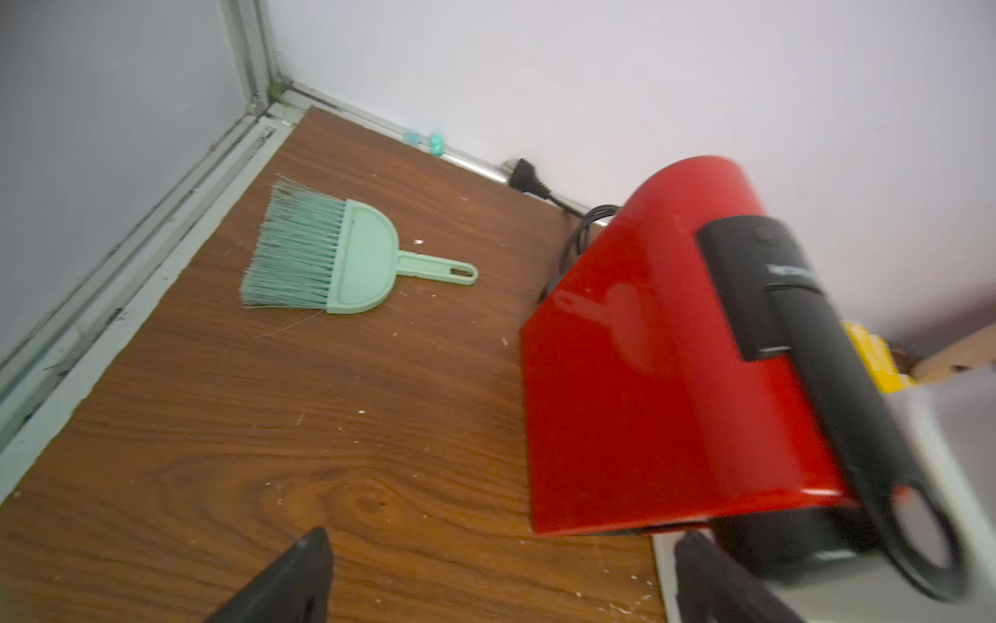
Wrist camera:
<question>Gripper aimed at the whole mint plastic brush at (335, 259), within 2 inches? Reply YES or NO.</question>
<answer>NO</answer>
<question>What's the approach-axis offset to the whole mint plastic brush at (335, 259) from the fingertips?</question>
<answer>0.248 meters</answer>
